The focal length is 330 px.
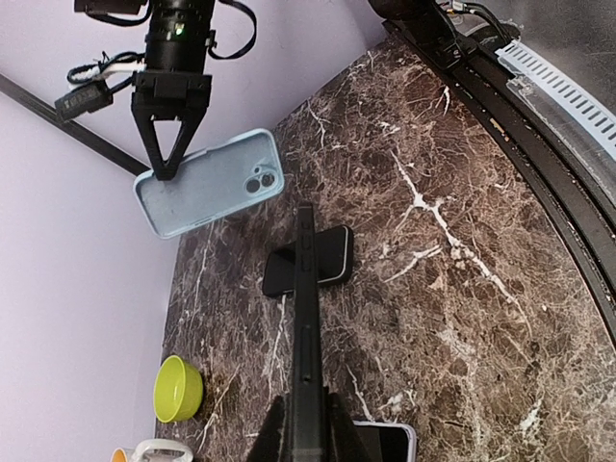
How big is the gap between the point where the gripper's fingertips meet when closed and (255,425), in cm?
34.0

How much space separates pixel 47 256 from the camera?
563 millimetres

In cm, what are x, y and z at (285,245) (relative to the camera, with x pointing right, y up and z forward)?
(-2.1, -2.1, 48.4)

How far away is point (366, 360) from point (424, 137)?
27.8 cm

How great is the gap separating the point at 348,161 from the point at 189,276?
0.431 metres

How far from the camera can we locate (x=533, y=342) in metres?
0.206

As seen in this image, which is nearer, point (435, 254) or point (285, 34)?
point (435, 254)

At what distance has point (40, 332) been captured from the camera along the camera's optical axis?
18.96 inches

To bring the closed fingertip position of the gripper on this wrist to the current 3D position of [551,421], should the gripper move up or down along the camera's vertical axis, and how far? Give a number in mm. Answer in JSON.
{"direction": "down", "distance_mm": 86}

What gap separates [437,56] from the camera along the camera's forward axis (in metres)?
0.426

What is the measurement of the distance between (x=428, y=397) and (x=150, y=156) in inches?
12.95

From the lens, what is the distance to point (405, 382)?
0.271 meters

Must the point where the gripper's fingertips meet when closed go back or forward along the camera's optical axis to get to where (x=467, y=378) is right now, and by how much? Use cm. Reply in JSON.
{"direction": "forward", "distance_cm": 14.0}

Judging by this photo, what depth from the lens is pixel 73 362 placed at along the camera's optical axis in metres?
0.507

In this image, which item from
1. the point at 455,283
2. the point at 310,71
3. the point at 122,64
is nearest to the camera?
the point at 122,64

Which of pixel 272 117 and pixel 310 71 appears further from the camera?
pixel 272 117

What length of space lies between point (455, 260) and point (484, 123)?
17.1 cm

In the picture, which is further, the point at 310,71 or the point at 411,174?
the point at 310,71

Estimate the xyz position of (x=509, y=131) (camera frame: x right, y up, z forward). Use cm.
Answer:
(23.0, 11.0, 30.1)

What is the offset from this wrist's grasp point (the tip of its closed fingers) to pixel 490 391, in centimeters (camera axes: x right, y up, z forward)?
(15.0, -7.4, 12.1)

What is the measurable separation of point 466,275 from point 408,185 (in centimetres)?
14.1

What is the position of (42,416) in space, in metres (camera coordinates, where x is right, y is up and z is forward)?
(-0.463, -0.332, 0.403)

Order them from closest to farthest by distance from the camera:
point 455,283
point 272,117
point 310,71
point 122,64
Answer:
1. point 122,64
2. point 455,283
3. point 310,71
4. point 272,117

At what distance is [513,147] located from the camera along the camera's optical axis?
0.972 feet

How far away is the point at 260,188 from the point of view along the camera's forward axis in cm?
34.5

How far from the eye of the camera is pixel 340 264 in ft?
1.255

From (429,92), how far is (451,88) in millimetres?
36
